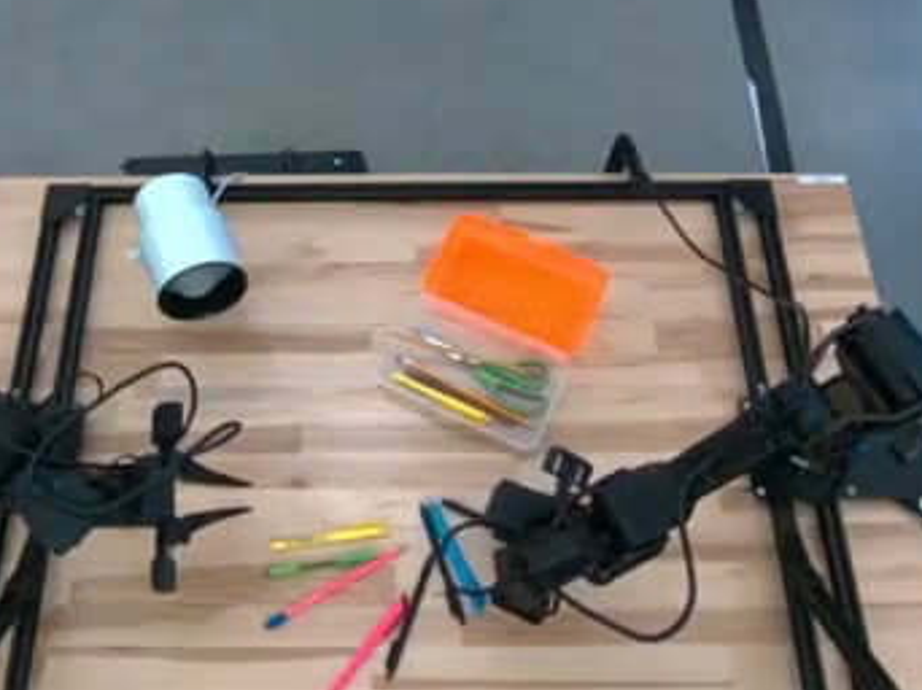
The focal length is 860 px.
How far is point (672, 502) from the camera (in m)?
0.740
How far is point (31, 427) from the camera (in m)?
0.809
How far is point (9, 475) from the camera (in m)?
0.795
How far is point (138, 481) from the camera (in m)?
0.791
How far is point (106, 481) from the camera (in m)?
0.821
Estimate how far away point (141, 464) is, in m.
0.792
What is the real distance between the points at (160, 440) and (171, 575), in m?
0.129
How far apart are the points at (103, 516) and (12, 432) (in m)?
0.115
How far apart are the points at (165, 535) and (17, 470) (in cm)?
15.0
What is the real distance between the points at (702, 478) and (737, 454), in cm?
3.9
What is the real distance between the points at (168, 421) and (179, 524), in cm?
10.0
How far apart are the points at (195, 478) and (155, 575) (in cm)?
9.8
